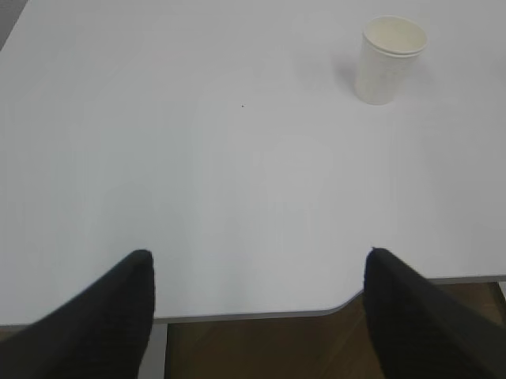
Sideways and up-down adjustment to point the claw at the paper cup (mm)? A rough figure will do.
right: 166 millimetres, up: 55 millimetres
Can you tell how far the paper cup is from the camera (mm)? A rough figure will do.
roughly 475 millimetres
